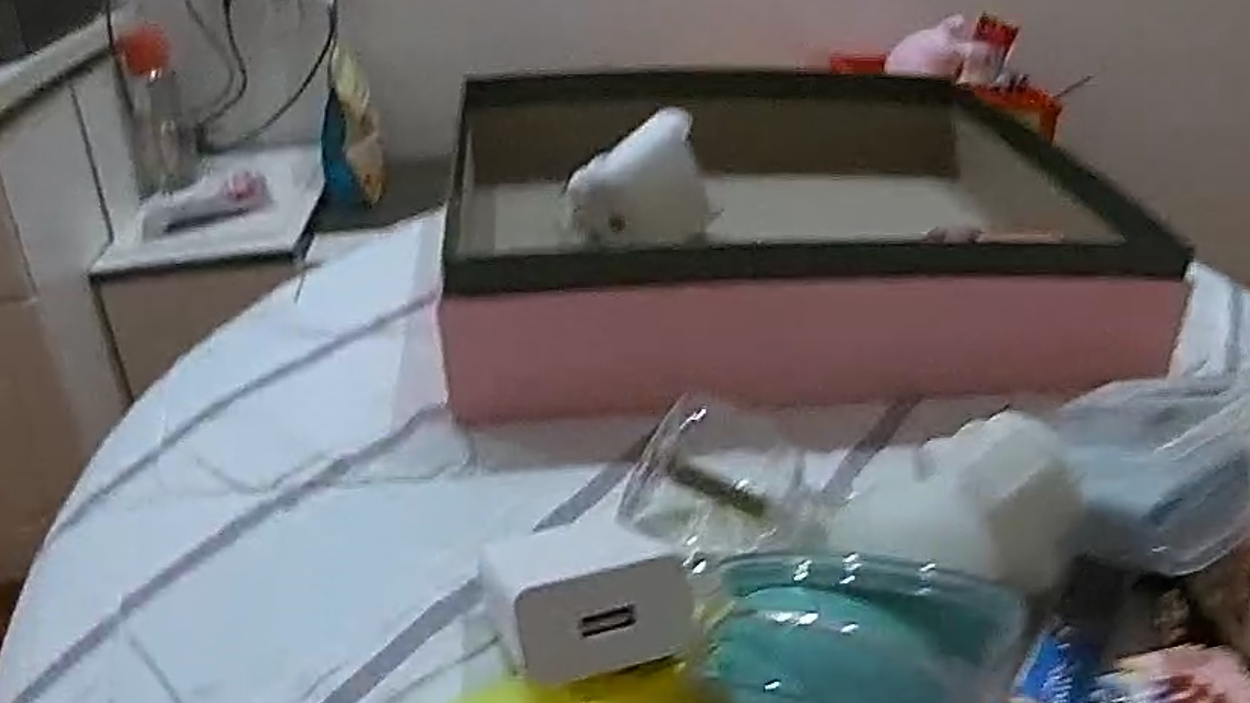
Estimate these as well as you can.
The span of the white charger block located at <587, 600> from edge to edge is 4 cm.
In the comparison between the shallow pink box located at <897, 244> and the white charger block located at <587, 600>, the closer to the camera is the white charger block.
